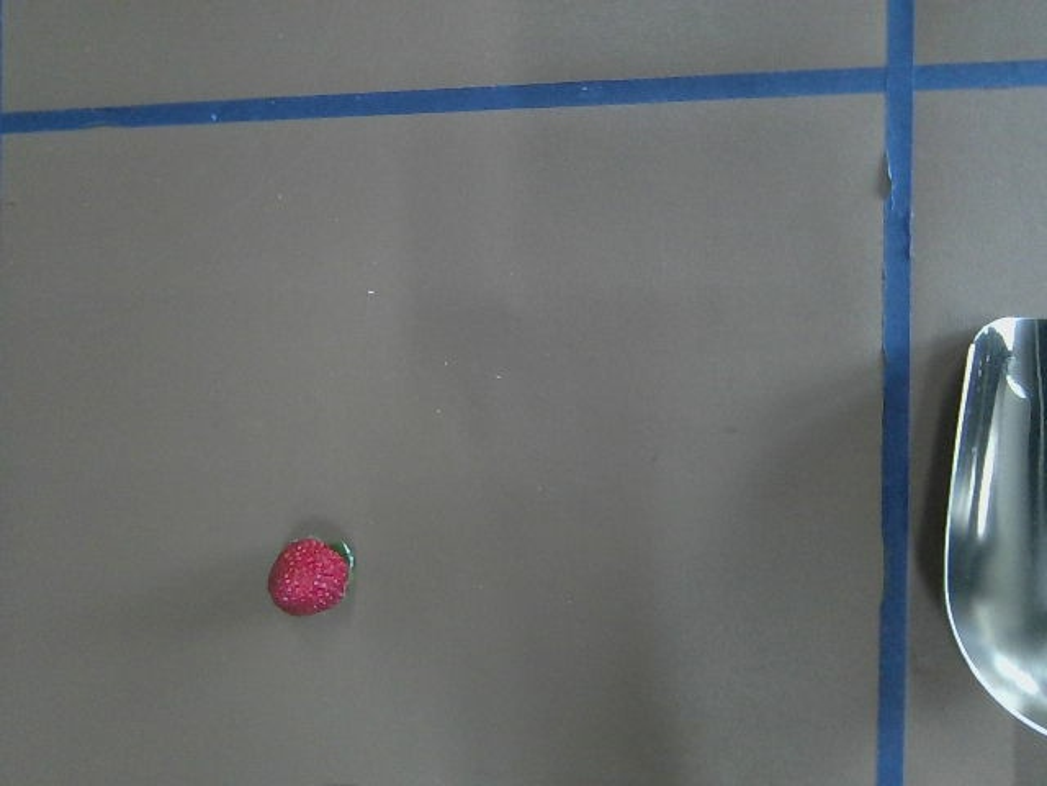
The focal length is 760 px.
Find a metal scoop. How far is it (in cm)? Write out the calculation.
Pixel: (998, 495)
Edge pixels: (995, 321), (995, 698)
Size in the image = 698 - 321 = 377 px
Physical size ~ 13.5 cm
Distance from the camera = focal length * physical size / size in the image = 760 * 13.5 / 377 = 27.2 cm
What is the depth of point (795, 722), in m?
0.303
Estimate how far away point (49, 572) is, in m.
0.348
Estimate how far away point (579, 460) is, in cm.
31.4
